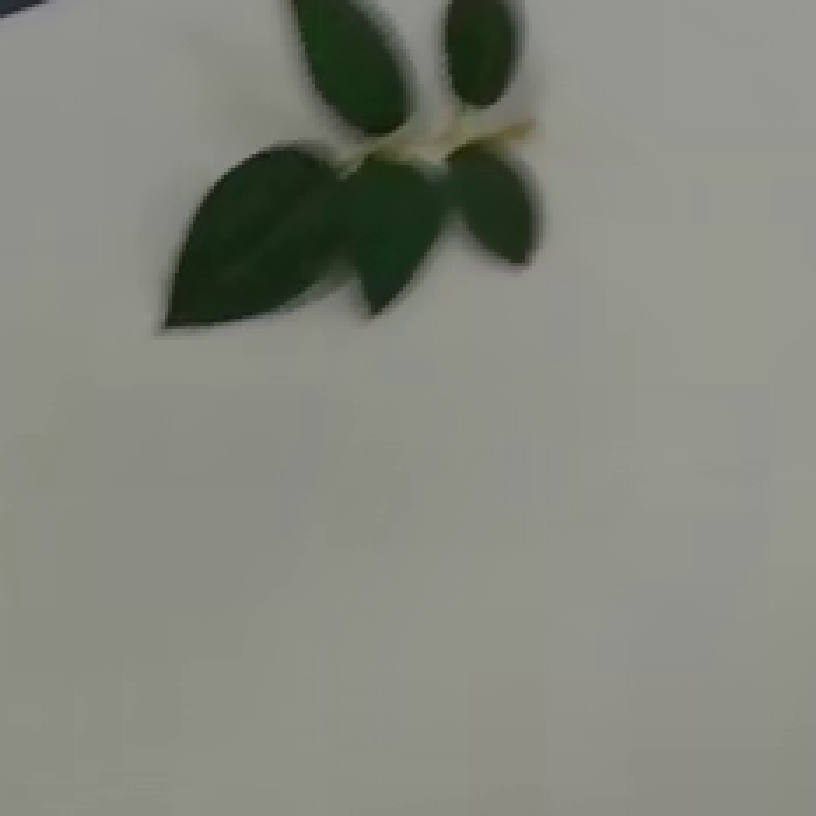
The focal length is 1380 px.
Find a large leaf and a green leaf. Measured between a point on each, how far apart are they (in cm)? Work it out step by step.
Large leaf: at (271, 232), depth ~ 43.6 cm
Green leaf: at (351, 61), depth ~ 44.8 cm
Difference in the image plane ~ 6.5 cm
Depth difference = 44.8 - 43.6 = 1.2 cm
Straight-line distance = sqrt(difference in the image plane**2 + depth difference**2) = sqrt(6.5**2 + 1.2**2) = 6.6 cm
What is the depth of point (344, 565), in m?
0.410
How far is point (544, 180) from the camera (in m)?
0.461
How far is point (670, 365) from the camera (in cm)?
44.4
